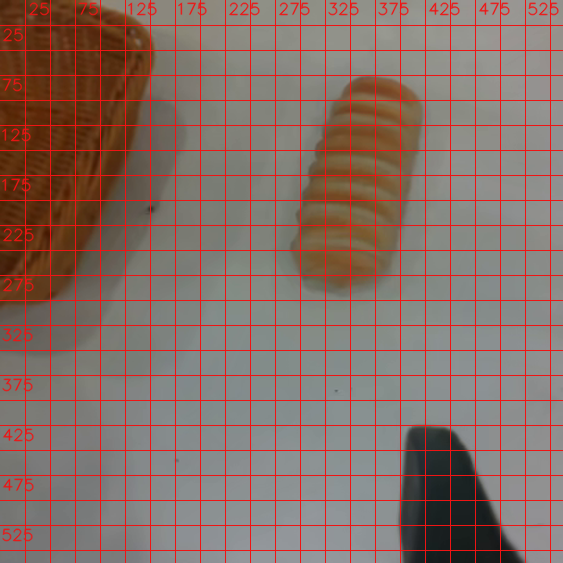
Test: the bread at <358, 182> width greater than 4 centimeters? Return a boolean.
True

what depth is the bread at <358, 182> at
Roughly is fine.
I'd estimate 45 centimeters.

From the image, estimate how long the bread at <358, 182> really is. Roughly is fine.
Best guess, 14 centimeters.

